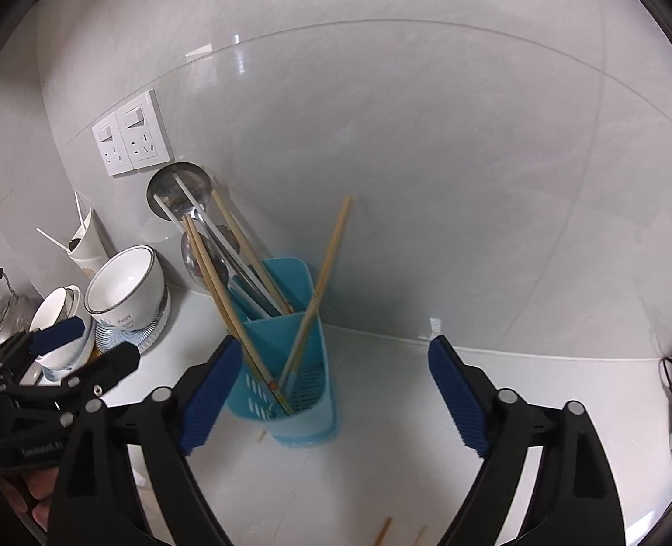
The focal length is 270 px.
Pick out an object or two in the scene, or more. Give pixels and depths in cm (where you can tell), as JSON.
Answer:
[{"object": "leaning chopstick", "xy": [320, 291], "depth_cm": 21.7}, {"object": "blue caddy", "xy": [287, 357]}]

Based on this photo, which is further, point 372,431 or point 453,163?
point 372,431

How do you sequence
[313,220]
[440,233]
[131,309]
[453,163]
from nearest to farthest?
[453,163] < [440,233] < [313,220] < [131,309]

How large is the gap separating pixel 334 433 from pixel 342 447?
0.062ft

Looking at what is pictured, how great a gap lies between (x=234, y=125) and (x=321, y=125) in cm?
7.9

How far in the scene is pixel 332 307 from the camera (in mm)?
330

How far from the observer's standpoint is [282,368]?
25.5 centimetres

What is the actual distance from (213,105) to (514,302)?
34.6cm

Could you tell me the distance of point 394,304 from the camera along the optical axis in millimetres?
292

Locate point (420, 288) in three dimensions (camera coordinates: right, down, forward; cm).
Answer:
(8.7, 1.6, 26.4)

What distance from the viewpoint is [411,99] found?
5.72 inches

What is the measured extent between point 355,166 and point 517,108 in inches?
5.14

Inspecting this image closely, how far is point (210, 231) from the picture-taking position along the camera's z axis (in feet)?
0.749

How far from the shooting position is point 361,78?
0.473 ft

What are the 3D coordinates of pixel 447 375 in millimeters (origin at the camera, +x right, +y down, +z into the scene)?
(44, 40, 93)

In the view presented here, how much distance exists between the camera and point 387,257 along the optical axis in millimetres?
249

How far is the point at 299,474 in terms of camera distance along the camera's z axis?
0.227 m

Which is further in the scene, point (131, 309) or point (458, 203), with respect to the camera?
point (131, 309)
